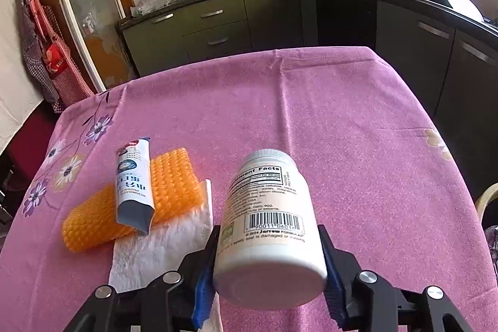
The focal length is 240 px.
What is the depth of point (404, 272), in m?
0.13
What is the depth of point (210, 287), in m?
0.08
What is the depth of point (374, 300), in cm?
6.4
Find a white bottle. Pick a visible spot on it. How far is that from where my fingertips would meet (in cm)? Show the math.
Where the fingertips would meet: at (267, 241), depth ≈ 12.9 cm
White bottle: at (268, 262), depth ≈ 7.6 cm
Forward = object depth - fingertip depth = 7.6 - 12.9 = -5.3 cm
Right of the fingertips ≈ 0.0 cm
Down from the fingertips ≈ -0.7 cm
Straight-line distance = sqrt(forward^2 + right^2 + down^2) = sqrt((-5.3)^2 + 0.0^2 + (-0.7)^2) = 5.3 cm
